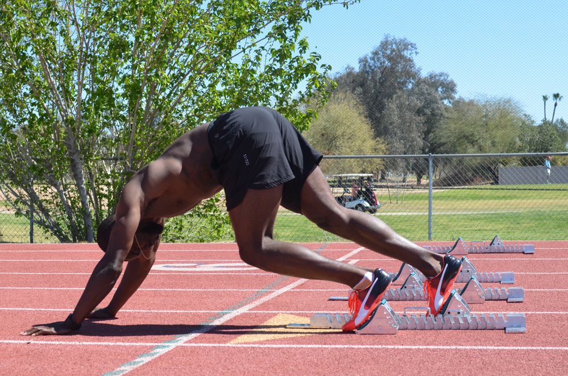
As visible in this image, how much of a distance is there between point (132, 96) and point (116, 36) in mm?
1141

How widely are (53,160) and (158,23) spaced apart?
11.6ft

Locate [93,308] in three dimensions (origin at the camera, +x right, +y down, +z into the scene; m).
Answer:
(-1.31, 0.82, 5.38)

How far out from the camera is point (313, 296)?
7.37m

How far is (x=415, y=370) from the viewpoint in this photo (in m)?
4.24

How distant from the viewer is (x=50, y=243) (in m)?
14.3

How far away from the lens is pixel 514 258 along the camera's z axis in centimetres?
1078

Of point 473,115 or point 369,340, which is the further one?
point 473,115

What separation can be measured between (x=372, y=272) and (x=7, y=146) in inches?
466

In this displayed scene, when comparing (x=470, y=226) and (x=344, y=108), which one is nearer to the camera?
(x=470, y=226)

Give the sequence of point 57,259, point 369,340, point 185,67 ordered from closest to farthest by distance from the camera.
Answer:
1. point 369,340
2. point 57,259
3. point 185,67

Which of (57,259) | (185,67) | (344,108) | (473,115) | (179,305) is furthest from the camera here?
(473,115)

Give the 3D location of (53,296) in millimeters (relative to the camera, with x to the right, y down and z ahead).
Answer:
(-2253, 1064, 7662)

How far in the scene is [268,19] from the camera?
607 inches

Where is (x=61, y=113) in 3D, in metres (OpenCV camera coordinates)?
(-4.32, -1.45, 15.19)

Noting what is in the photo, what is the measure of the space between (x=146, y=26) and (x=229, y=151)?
10.0m

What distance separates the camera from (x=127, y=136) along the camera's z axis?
50.3 feet

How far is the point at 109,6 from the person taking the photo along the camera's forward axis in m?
14.6

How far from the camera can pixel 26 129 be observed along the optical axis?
15325 mm

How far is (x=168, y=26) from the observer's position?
1430 cm

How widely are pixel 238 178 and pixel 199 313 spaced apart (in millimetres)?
1894

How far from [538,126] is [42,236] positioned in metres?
65.0

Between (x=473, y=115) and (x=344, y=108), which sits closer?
(x=344, y=108)
